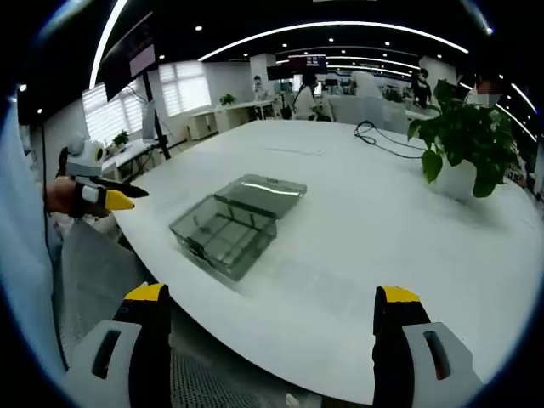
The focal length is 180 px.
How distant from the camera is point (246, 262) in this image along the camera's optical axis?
0.784ft

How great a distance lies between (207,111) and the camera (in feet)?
12.387

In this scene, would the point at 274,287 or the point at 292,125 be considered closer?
the point at 274,287

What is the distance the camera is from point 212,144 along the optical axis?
88.5cm

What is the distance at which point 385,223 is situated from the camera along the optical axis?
0.288 meters

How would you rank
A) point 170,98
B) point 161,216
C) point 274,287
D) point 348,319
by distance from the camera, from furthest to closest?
1. point 170,98
2. point 161,216
3. point 274,287
4. point 348,319

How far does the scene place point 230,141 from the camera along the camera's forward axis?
2.835 feet

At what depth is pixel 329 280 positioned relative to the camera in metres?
0.224

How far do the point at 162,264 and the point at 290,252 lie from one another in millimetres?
229

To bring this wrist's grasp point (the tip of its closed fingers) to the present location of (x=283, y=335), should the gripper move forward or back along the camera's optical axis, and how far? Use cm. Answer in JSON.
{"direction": "forward", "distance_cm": 4.5}

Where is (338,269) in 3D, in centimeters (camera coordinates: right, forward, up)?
(9.4, 23.4, -8.9)

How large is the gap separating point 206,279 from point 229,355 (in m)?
0.123

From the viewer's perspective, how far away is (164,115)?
363.4 centimetres

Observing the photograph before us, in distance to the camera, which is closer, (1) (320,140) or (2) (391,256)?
(2) (391,256)

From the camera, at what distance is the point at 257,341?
6.57 inches

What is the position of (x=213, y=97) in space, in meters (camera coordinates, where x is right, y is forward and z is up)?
(-1.789, 4.516, 3.364)

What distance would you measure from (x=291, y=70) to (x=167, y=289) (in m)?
3.048

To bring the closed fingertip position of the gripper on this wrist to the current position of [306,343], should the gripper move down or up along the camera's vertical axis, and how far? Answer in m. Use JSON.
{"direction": "down", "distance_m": 0.092}

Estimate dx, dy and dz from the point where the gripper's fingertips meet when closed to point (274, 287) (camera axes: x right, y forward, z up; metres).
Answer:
(-0.001, 0.100, -0.046)

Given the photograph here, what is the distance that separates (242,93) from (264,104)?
275.0 cm

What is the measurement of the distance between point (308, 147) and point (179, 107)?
16.079 feet

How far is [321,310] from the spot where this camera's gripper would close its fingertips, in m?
0.108

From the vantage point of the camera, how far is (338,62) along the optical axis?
4.210 metres

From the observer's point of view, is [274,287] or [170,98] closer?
[274,287]

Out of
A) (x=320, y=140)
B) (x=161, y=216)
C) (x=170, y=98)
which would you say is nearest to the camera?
(x=161, y=216)

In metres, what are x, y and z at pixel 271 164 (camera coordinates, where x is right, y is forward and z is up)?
(-0.003, 0.549, 0.135)

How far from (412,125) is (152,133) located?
113.4 centimetres
